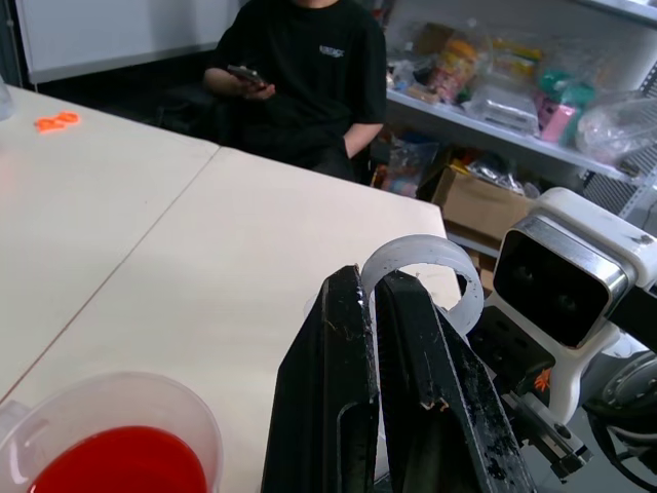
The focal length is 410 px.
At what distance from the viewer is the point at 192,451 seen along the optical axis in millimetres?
223

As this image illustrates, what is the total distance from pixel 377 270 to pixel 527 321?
0.10m

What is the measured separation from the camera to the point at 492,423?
0.06 meters

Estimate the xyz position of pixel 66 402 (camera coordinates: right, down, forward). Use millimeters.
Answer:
(-138, 81, 210)

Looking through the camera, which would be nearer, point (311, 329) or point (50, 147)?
point (311, 329)

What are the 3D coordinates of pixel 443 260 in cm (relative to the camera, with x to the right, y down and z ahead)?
(2.6, 0.3, 9.1)

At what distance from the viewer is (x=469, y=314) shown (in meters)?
0.12

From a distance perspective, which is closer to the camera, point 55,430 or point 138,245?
point 55,430

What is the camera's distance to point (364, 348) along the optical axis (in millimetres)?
67

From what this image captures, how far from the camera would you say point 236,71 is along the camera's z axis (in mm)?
962

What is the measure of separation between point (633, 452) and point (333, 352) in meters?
0.30

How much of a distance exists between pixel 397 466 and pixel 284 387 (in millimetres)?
23

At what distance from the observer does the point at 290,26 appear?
106.6cm

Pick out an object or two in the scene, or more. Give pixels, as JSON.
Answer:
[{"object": "plunger ring", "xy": [423, 269]}]

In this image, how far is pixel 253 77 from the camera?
0.96m

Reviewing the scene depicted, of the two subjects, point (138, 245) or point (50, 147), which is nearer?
point (138, 245)

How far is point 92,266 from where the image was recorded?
1.328 ft

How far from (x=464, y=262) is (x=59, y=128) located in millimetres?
689
